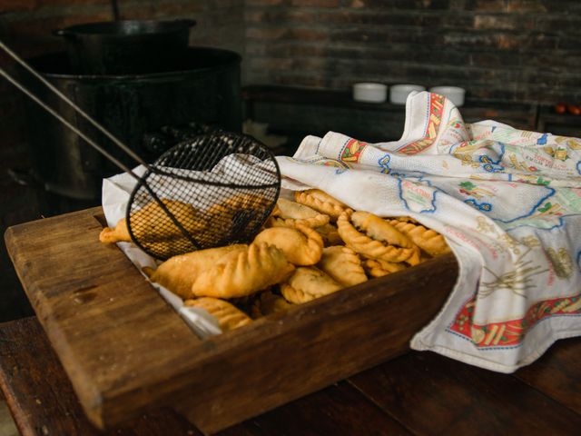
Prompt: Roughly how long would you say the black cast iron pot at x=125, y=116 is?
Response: 0.47 m

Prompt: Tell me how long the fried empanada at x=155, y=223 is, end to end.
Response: 0.12 m

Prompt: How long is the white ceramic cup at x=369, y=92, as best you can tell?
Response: 0.10 m

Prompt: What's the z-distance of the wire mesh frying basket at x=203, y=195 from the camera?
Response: 1.14 m

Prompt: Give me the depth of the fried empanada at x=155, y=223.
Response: 1.09 m

